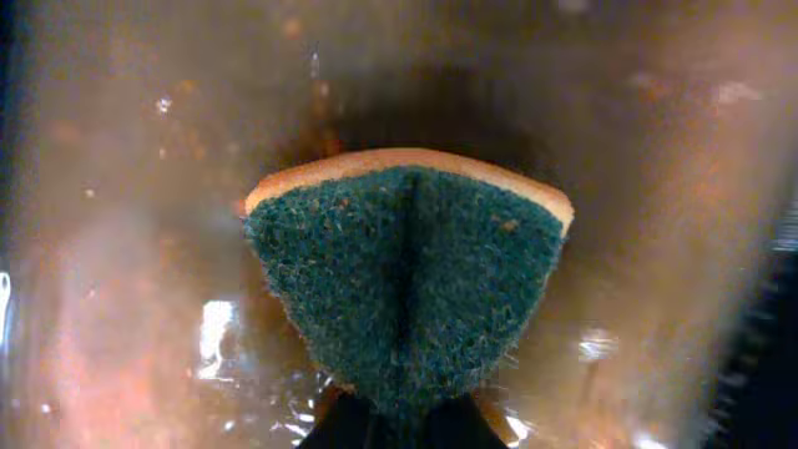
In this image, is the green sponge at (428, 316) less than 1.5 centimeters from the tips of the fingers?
No
